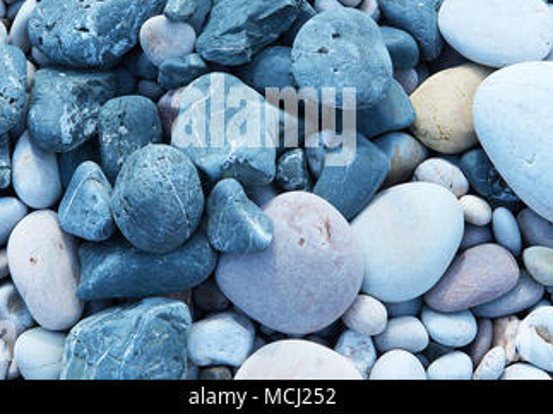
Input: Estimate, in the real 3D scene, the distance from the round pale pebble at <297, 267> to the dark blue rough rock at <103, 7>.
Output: They're about 5.6 inches apart.
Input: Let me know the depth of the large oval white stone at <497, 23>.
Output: Around 17.9 inches.
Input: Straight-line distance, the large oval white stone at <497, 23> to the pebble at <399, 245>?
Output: It's about 4.4 inches.
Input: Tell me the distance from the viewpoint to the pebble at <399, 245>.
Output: Estimated at 17.0 inches.
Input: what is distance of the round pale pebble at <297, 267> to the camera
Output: The camera is 16.5 inches from the round pale pebble at <297, 267>.
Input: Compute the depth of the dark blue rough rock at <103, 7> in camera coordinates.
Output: Around 17.3 inches.
